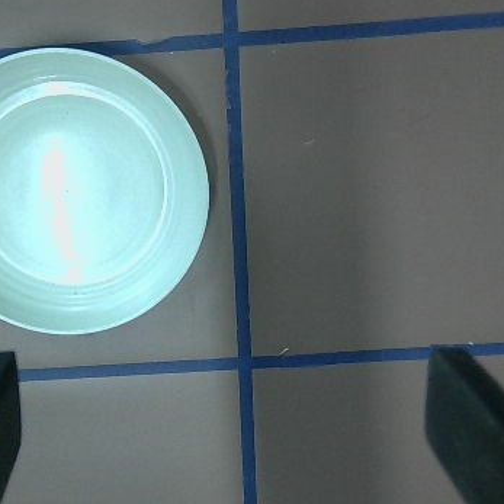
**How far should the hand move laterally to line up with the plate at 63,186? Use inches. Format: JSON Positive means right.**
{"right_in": -3.8}

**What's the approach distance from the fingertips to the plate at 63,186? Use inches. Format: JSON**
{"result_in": 12.4}

